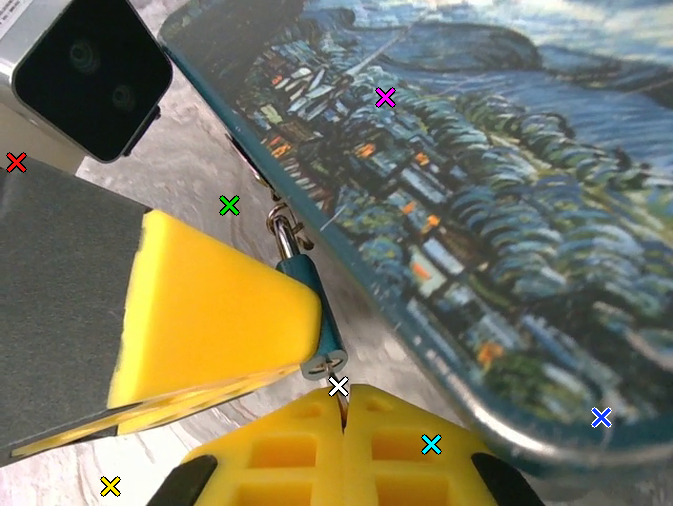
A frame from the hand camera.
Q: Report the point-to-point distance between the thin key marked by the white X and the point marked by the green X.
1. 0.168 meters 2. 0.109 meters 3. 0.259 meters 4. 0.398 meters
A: 1
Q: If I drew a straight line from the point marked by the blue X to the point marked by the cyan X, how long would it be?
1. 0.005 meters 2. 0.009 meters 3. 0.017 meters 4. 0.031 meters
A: 4
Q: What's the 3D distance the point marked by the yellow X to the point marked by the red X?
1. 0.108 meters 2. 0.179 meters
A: 2
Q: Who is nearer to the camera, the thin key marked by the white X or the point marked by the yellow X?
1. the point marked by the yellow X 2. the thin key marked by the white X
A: 2
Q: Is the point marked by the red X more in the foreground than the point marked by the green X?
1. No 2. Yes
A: 2
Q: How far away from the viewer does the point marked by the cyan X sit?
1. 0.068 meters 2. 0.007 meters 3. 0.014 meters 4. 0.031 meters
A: 1
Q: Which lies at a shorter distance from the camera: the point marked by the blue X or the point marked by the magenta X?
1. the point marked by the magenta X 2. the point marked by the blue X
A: 2
